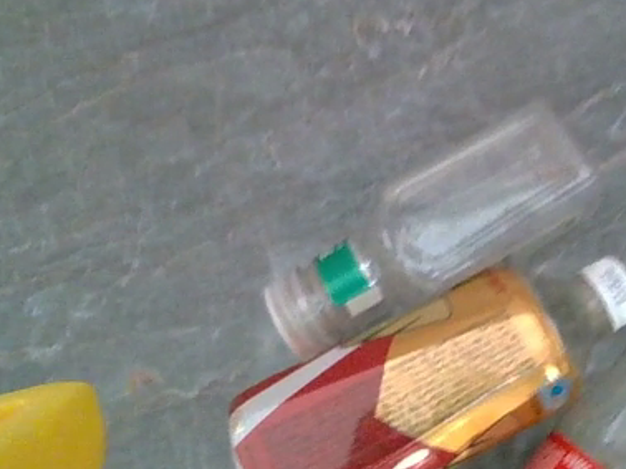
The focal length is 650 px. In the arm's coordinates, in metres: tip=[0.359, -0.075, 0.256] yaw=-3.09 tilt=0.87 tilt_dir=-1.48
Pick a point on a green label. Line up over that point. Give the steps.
Green label: pixel (338, 269)
Spot straight below the gripper: (437, 427)
Offset right in the image ≈ -0.044 m
Offset up in the image ≈ 0.067 m
Image right, in the arm's axes = (cos(yaw), sin(yaw)) = (cos(-3.09), sin(-3.09)) = (-0.999, -0.052)
Image up, in the arm's axes = (-sin(yaw), cos(yaw)) = (0.052, -0.999)
Move = offset right * image right + offset up * image up = -0.044 * (-0.999, -0.052) + 0.067 * (0.052, -0.999) = (0.047, -0.065) m
New position = tip + move = (0.359, -0.075) + (0.047, -0.065) = (0.406, -0.140) m
Length of the move = sqrt(0.047^2 + (-0.065)^2) = 0.080 m
Lined up before the move (within 0.02 m)? 0.080 >= 0.02, so no
